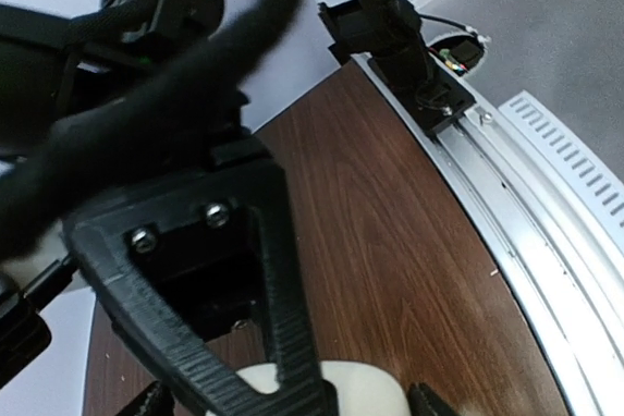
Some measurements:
Q: In standard image coordinates, is the x value of the metal rail at [536, 225] less than half the image width?
A: No
Q: Suppose I mirror this picture across its horizontal axis. Would the metal rail at [536, 225] then appear on the right or left?
A: Right
